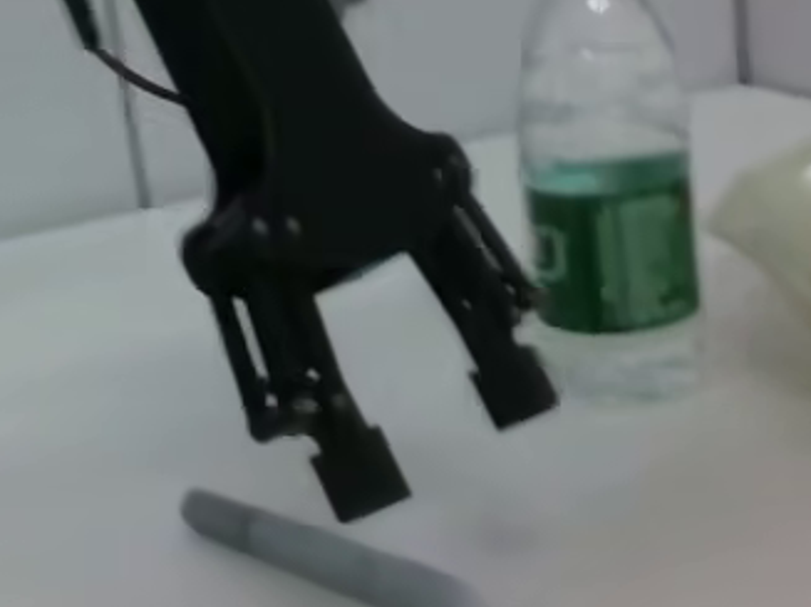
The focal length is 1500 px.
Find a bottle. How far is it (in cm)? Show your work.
Location: (603, 105)
Endpoints: (521, 156), (687, 147)
Size in the image = √((687 - 521)² + (156 - 147)²) = 166 px
Actual size ≈ 5.6 cm
Distance = focal length · actual size / size in the image = 1500 · 5.6 / 166 = 50.6 cm
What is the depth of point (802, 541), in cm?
43.6
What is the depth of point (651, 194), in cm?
51.7
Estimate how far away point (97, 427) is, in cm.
59.4
